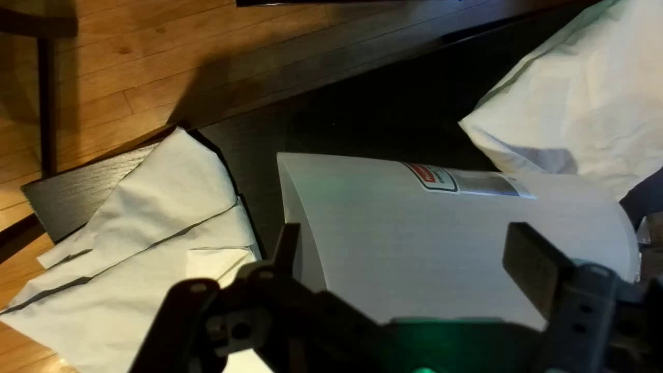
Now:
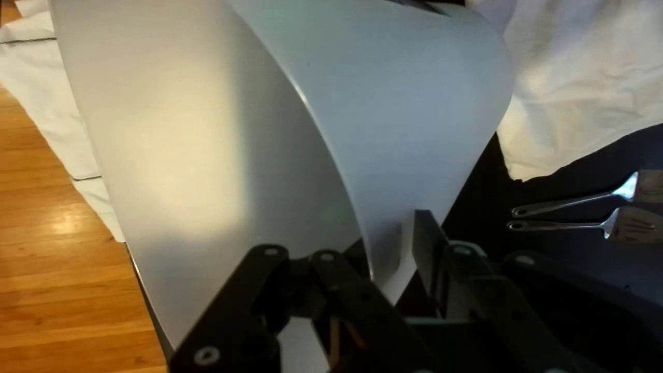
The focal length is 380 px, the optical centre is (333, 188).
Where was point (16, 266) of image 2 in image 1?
out of view
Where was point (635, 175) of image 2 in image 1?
[646, 221]
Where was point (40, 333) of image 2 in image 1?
out of view
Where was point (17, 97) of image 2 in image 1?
[47, 345]
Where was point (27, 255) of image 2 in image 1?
out of view
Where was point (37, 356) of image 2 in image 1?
out of view
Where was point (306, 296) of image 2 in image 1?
on the gripper
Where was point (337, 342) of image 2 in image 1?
on the gripper
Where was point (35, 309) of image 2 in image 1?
out of view
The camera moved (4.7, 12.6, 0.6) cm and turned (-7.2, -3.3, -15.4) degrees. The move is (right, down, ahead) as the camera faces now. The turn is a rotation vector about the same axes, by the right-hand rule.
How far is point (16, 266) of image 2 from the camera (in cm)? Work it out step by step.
Same point in image 1: out of view, so can't triangulate
Depth by eye ≈ 131.7 cm
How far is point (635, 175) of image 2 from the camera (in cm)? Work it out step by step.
Same point in image 1: (646, 221)
Lens distortion: small
Corrected for the turn = (646, 221) rotated by (7.2, 3.3, 15.4) degrees = (664, 262)
Parallax in y = 262 - 175 = 87 px
Pixels from centre = 262 - 188 = 74 px
Depth = (focal length · move down - pixels from centre · move ahead) / parallax = (380 · 12.6 - 74 · 0.6) / 87 = (4788 - 44.4) / 87 = 4743.6 / 87 = 54.5 cm
